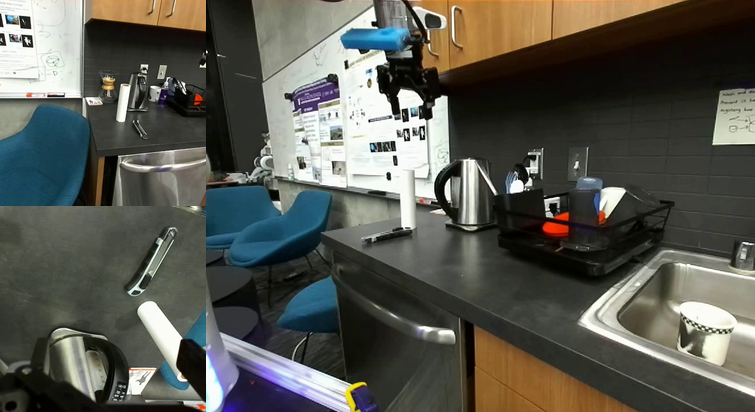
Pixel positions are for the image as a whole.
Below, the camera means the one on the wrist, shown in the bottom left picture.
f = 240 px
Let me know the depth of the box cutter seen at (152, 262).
50.4 centimetres

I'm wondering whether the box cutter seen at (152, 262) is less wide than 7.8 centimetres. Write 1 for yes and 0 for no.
1

